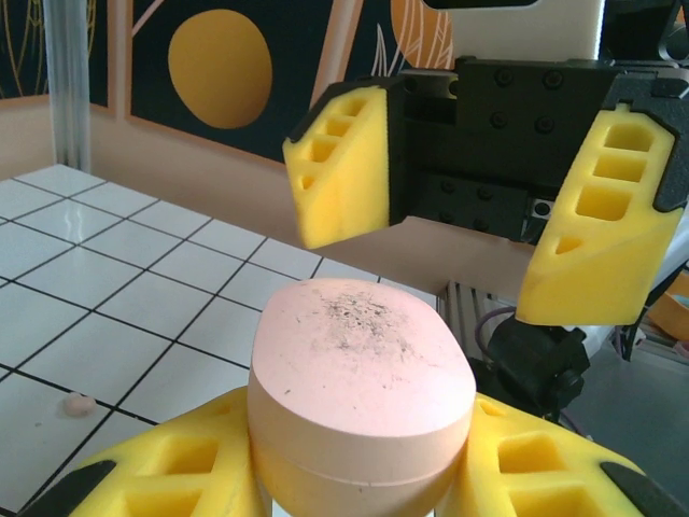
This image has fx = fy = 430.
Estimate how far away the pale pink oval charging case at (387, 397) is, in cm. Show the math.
Physical size ≈ 3.6 cm
Endpoints: (249, 397), (474, 397)
Size in the image = 474 − 249 = 225 px
Depth = focal length × physical size ÷ size in the image = 430 × 3.6 ÷ 225 = 6.9 cm
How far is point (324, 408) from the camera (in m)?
0.06
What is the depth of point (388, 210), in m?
0.18
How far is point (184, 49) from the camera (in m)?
0.68
